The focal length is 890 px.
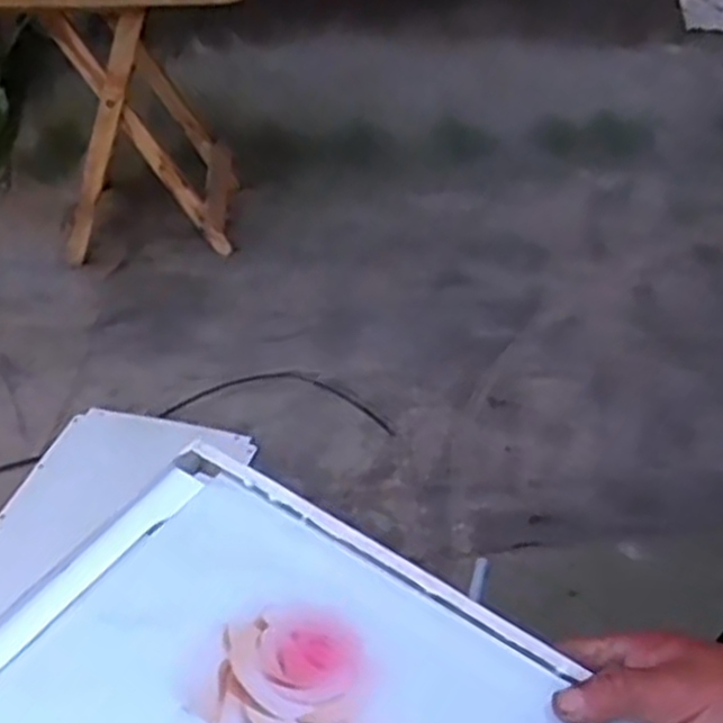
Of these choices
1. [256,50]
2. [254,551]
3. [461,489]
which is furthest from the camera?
[256,50]

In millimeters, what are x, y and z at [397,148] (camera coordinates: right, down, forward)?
(84, -466, 2038)

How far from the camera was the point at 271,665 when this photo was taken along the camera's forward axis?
38.7cm

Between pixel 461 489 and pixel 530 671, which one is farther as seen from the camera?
pixel 461 489

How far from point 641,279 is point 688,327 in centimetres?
17.3

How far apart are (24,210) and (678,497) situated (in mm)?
1390

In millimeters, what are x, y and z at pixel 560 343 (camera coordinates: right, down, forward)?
(334, -30, 1477)

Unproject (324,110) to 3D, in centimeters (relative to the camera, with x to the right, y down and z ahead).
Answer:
(-8.2, -58.3, 218.6)

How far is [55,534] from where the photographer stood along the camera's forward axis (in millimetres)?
1169

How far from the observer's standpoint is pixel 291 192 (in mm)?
1977

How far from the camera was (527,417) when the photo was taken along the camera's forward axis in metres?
1.352

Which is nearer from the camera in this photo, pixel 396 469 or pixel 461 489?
pixel 461 489

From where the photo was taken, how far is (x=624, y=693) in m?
0.370

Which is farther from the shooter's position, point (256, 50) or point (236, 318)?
point (256, 50)

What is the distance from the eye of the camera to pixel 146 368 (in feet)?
4.864

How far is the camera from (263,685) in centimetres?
37.9

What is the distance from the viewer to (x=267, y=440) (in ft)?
4.391

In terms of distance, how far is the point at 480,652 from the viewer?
399 millimetres

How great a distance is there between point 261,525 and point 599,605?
741 millimetres

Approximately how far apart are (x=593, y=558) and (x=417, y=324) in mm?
634

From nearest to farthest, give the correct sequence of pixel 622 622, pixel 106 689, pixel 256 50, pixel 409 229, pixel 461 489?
pixel 106 689
pixel 622 622
pixel 461 489
pixel 409 229
pixel 256 50

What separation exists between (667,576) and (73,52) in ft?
3.918

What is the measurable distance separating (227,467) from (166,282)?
126.3 cm
